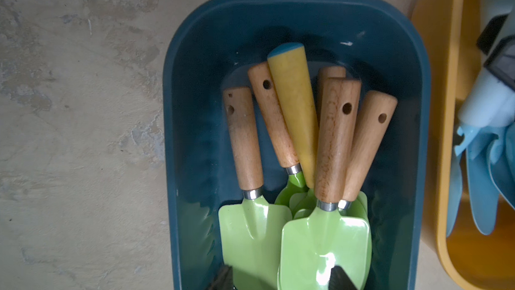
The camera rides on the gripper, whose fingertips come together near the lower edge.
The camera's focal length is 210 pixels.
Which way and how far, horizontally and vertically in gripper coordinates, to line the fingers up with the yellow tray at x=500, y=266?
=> 0.175 meters right, then 0.062 meters down
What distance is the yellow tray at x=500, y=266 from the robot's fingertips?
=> 0.192 meters
